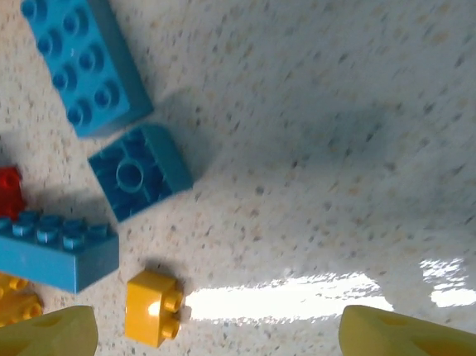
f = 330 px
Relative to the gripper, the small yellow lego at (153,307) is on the left.
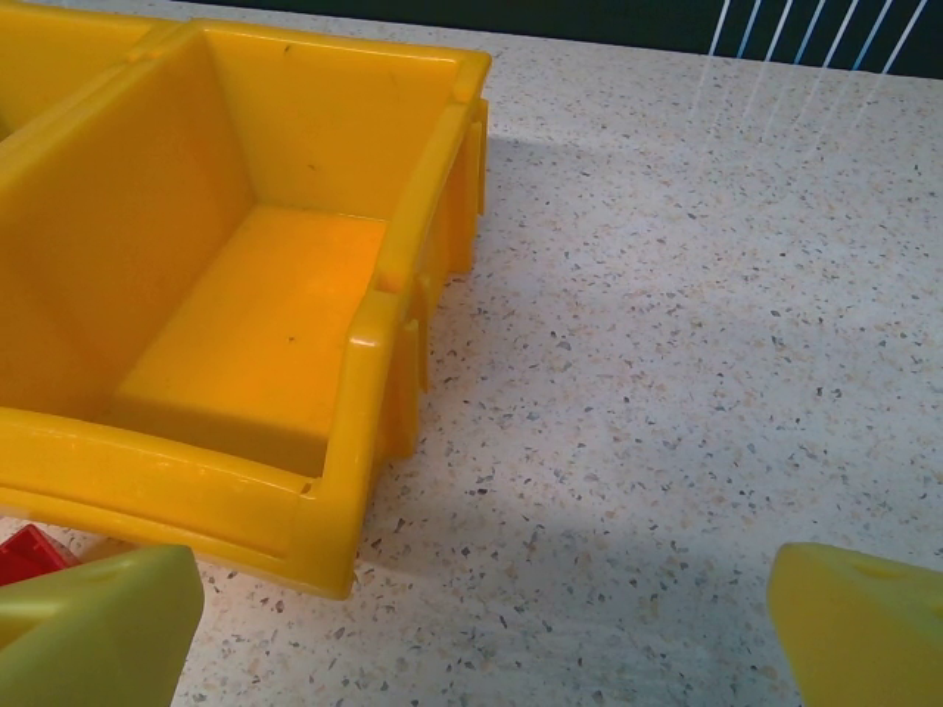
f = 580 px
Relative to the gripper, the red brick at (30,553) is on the left.
